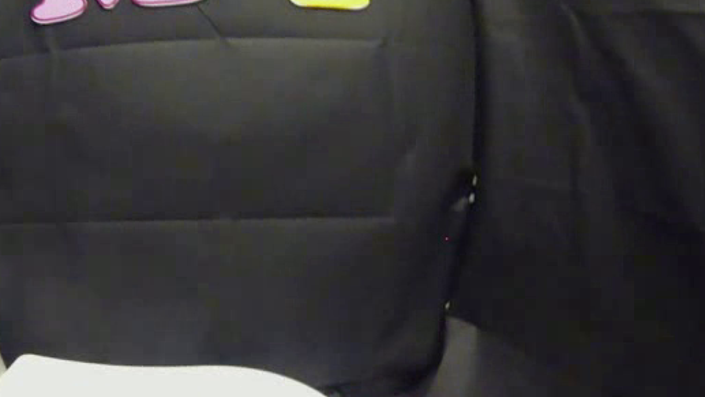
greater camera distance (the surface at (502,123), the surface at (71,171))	the surface at (502,123)
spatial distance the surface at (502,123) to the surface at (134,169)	77.7 centimeters
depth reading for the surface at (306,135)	87.8 centimeters
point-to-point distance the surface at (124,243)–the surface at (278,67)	52.4 centimeters
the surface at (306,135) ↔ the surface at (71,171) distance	48.8 centimeters
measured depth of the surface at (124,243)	80.9 centimeters
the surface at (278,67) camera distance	84.0 centimeters
